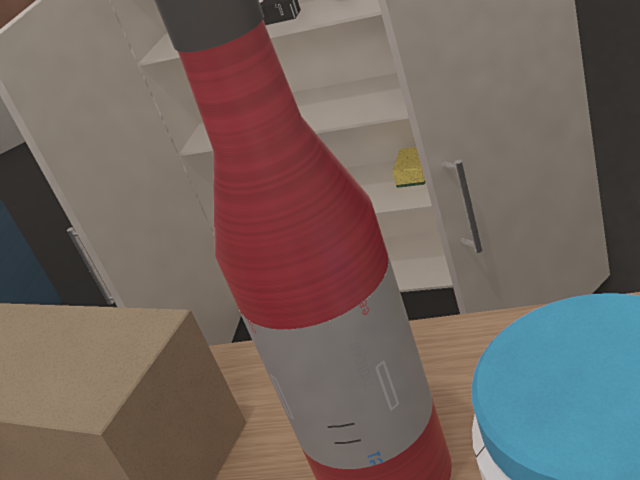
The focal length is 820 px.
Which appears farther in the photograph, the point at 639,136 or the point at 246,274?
the point at 639,136

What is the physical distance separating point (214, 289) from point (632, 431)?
1.54m

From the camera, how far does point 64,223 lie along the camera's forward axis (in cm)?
249.8

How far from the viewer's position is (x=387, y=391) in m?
0.31

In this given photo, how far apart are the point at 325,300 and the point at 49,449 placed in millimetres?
156

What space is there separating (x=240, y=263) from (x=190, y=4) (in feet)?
0.28

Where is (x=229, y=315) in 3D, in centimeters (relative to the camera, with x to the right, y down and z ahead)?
(-19.6, 16.4, 177.3)

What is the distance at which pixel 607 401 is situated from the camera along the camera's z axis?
21.8cm

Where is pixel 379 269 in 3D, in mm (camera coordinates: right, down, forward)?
(21, 10, 291)

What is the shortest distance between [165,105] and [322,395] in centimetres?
138.9

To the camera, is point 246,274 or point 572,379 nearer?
point 572,379

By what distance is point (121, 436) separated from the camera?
33.7 cm

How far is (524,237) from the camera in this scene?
1.36 meters

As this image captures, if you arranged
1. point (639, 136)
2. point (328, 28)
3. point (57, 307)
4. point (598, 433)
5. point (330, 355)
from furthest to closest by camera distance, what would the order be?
1. point (639, 136)
2. point (328, 28)
3. point (57, 307)
4. point (330, 355)
5. point (598, 433)

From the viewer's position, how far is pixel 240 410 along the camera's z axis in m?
0.43

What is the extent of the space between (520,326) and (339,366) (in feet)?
0.24

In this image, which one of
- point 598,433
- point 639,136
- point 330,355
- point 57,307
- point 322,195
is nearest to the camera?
point 598,433

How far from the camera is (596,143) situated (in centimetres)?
198.5

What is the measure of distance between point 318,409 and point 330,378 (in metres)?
0.02

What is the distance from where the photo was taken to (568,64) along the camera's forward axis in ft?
4.33

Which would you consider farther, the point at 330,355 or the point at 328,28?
the point at 328,28

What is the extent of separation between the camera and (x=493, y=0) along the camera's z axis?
3.804ft

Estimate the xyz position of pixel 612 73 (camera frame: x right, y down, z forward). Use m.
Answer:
(0.805, -0.459, 2.250)
